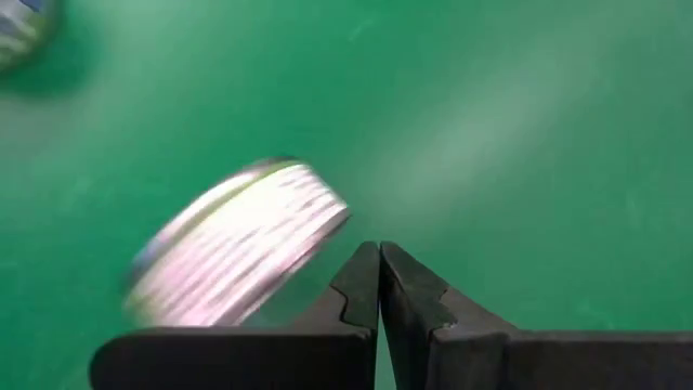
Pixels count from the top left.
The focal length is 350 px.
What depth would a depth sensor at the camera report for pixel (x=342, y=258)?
approx. 0.176 metres
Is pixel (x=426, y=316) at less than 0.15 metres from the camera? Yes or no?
yes
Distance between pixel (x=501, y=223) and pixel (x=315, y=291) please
approx. 0.101 metres
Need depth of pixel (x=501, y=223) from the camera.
approx. 0.180 metres
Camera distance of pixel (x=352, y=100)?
approx. 0.184 metres
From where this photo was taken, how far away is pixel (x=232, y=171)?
approx. 0.177 metres
